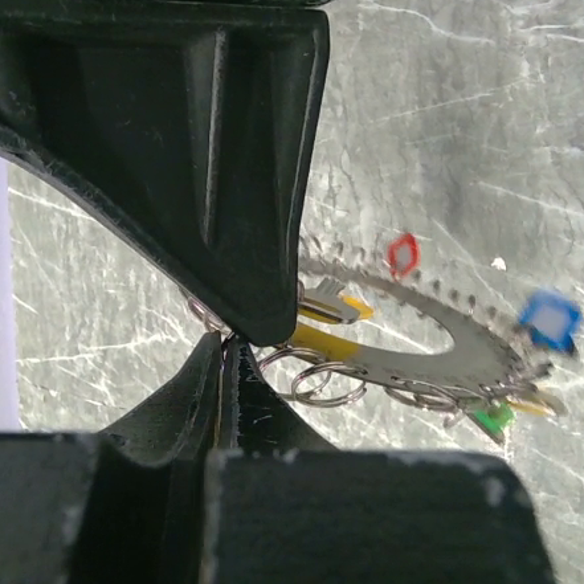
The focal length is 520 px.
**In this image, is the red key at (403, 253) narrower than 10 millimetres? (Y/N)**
N

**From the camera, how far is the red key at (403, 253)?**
39.3 centimetres from the camera.

